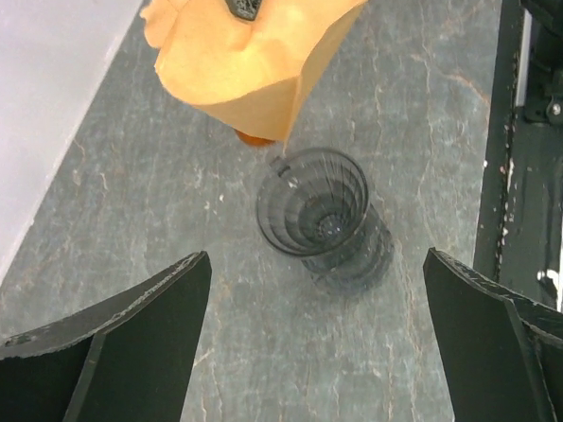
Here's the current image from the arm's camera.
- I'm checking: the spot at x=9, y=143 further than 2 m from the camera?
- no
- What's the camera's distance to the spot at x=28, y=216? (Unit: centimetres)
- Depth: 74 cm.
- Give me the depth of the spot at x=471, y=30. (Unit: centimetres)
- 56 cm, roughly.
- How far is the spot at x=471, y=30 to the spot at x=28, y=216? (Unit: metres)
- 0.78 m or so.
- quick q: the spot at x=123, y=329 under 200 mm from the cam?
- yes
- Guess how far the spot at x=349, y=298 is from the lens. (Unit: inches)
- About 19 in.
